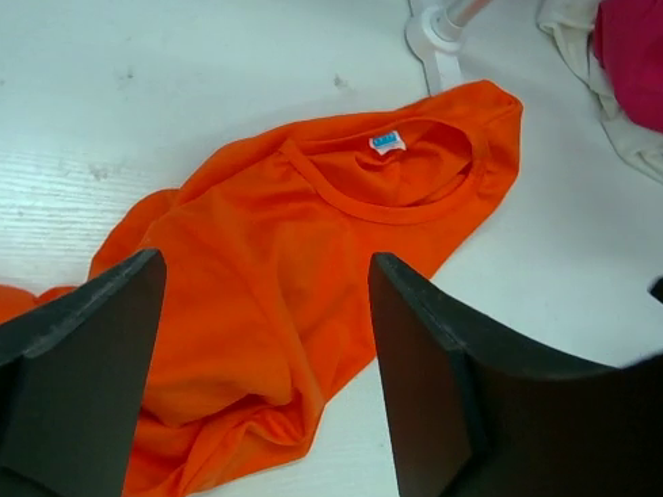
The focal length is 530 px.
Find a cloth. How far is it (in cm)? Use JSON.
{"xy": [269, 236], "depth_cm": 36.3}
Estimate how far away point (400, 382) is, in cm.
10.9
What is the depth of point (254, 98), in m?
0.454
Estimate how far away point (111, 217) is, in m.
0.390
